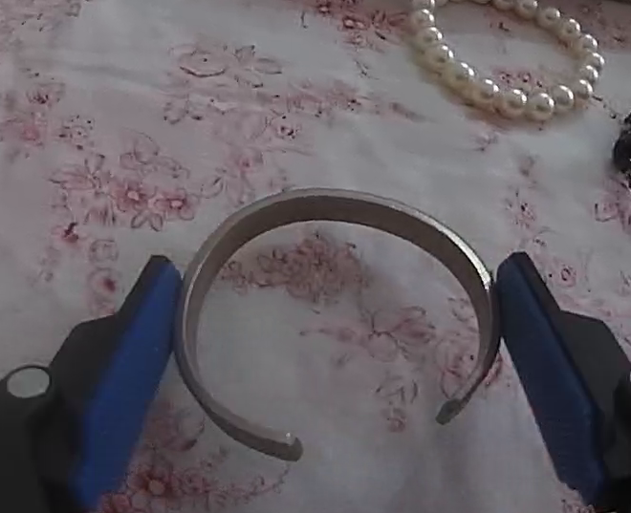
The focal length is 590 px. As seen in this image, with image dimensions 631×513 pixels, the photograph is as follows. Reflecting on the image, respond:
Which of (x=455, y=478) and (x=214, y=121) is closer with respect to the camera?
(x=455, y=478)

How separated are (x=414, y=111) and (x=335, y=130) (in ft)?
0.085

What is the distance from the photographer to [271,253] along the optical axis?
146 mm

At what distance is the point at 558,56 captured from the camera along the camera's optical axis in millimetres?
192

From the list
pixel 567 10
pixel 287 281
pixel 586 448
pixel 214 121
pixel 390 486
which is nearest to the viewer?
pixel 586 448

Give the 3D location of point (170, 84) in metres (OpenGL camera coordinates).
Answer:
(-0.044, 0.050, -0.168)

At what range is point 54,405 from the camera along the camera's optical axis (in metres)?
0.076

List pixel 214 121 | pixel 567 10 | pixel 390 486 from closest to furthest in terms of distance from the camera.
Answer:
pixel 390 486 → pixel 214 121 → pixel 567 10

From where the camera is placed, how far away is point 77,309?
133 mm

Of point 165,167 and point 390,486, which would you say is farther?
point 165,167

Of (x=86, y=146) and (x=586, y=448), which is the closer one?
(x=586, y=448)

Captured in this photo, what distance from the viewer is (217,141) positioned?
0.526ft

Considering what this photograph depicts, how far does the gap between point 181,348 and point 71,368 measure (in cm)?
3.3

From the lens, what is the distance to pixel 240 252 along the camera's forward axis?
145mm

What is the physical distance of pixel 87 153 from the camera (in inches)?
6.07

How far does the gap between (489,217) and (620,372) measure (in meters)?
0.082

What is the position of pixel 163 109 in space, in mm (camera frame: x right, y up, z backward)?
(-45, 42, -163)

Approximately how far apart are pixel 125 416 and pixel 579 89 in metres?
0.167

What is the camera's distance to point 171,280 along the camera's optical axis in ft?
0.390

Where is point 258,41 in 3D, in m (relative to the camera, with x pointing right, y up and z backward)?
(-0.019, 0.069, -0.180)

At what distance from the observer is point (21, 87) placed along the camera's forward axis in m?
0.162

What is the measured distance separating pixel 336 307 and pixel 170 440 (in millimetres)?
50

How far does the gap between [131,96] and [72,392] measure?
11.0 centimetres
